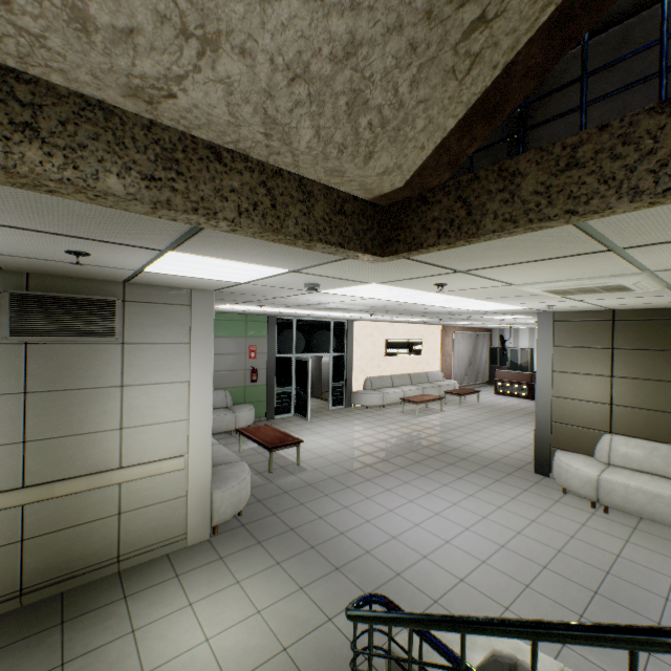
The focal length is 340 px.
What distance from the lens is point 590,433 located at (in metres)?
6.16

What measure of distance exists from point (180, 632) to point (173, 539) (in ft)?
4.33

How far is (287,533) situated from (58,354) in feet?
11.6

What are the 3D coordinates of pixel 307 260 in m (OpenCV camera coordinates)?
(-0.20, -0.55, 2.47)

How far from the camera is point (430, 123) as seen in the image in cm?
142

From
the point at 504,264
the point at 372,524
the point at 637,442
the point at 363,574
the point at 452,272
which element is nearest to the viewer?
the point at 504,264

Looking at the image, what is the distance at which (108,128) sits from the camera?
1.12 m

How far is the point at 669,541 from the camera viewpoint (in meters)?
4.61

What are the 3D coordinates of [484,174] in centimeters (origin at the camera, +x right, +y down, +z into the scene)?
(66, -71, 149)

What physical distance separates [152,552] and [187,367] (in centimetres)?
224

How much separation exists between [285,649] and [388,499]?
3011 mm

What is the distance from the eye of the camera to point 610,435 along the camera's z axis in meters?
5.86

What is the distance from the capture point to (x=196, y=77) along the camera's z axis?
1.02 meters

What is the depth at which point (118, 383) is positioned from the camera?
3.82 meters

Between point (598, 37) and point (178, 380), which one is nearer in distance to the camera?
point (598, 37)

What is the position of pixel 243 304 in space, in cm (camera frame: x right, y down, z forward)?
(-178, -60, 652)

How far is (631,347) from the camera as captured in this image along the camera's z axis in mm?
5734

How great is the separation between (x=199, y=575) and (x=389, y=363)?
11127mm

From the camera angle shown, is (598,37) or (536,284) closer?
(598,37)

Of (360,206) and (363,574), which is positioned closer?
(360,206)

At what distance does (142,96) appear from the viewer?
1.08 m

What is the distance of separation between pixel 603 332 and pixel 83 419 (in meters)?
7.97

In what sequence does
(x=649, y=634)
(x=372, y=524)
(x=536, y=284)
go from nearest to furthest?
(x=649, y=634) → (x=536, y=284) → (x=372, y=524)
